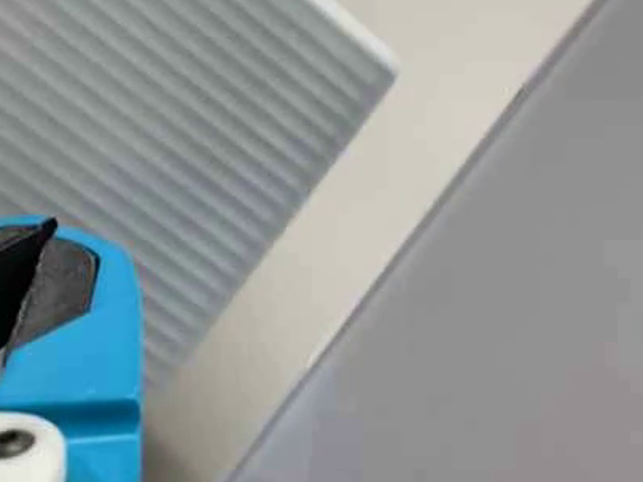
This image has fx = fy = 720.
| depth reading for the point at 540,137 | 6.3 inches |
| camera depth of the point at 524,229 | 6.3 inches |
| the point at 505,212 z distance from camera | 6.4 inches |
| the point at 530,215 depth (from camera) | 6.3 inches |
